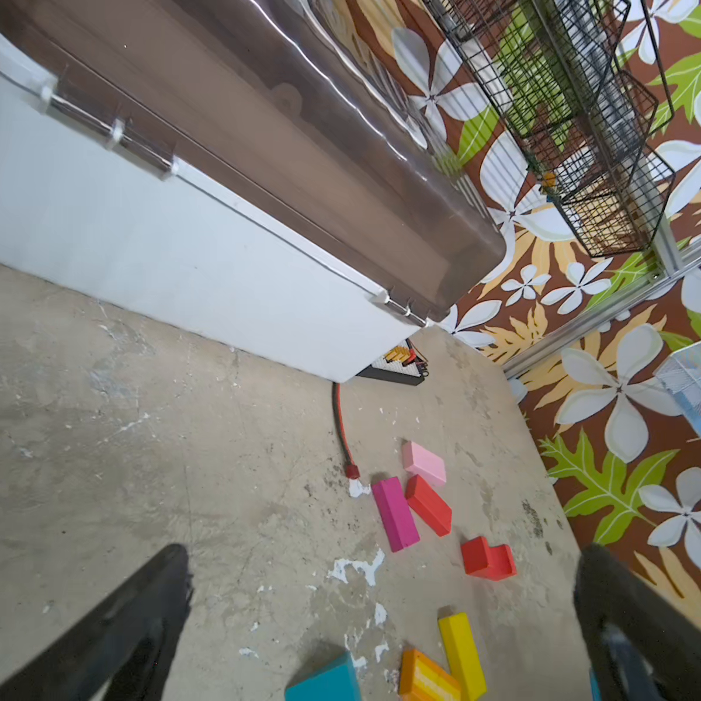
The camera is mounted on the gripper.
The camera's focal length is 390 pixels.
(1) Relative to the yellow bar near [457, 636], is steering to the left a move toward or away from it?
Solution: away from
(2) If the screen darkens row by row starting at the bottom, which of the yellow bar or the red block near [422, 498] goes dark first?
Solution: the yellow bar
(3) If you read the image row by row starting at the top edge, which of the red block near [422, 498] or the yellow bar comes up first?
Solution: the red block
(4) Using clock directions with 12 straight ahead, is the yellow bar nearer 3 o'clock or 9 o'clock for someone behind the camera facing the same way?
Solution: 3 o'clock
